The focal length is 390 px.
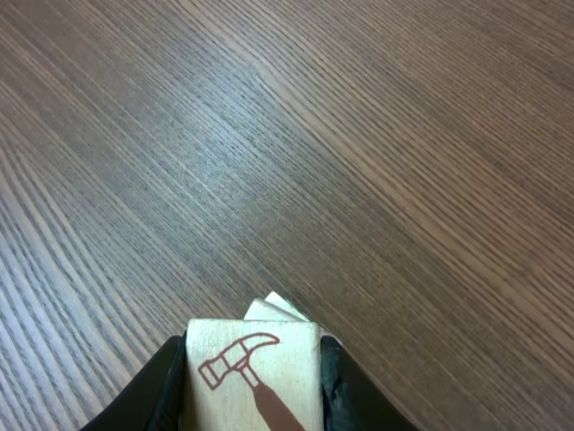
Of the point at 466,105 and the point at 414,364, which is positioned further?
the point at 466,105

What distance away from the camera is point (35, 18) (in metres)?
0.225

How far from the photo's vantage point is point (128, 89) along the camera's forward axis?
211 mm

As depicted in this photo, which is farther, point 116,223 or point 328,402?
point 116,223

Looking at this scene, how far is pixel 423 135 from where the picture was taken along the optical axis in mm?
196

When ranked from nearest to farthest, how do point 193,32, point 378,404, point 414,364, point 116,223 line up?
point 378,404
point 414,364
point 116,223
point 193,32

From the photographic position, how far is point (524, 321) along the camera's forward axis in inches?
6.91

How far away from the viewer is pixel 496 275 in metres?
0.180

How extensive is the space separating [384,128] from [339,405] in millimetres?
154

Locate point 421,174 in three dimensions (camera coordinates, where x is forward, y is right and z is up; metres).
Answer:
(0.192, 0.064, 0.020)

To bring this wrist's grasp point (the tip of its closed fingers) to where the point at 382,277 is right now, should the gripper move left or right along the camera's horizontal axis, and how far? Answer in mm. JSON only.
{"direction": "right", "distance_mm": 52}

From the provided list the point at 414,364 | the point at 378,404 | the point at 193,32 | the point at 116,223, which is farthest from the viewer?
the point at 193,32

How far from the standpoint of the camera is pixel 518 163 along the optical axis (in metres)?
0.191

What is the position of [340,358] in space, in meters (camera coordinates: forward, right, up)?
(0.080, 0.011, -0.029)

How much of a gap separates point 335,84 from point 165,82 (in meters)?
0.093

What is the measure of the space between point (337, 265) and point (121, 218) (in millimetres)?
112

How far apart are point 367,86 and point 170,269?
0.137m

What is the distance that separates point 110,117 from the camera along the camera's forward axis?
207mm

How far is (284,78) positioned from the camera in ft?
0.679

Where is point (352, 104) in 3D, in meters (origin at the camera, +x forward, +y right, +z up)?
(0.202, 0.033, 0.057)

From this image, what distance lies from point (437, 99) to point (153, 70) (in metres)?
0.152

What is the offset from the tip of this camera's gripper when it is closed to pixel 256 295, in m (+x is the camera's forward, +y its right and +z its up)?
(0.088, -0.006, -0.003)

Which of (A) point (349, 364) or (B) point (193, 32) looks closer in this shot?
(A) point (349, 364)

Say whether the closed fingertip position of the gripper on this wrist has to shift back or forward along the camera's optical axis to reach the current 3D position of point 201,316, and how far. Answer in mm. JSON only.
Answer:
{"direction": "forward", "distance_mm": 87}

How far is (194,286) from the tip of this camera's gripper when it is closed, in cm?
9.7

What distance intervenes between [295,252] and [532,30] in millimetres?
165

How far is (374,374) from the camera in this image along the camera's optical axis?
173 millimetres
